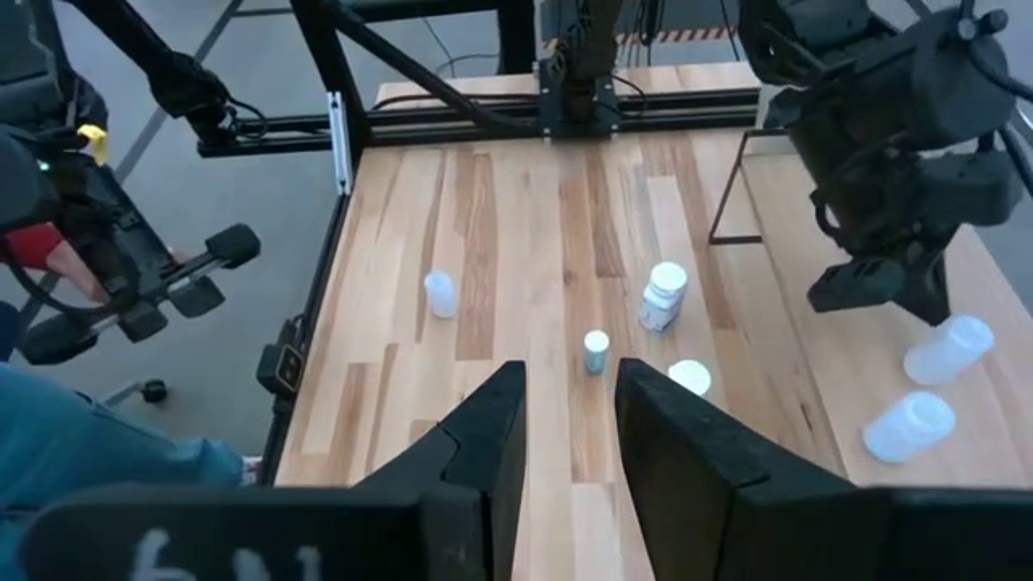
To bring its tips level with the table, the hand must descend 0.46 metres.
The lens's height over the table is 0.56 metres.
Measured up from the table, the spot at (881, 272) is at 0.26 metres.
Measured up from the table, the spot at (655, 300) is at 0.06 metres.
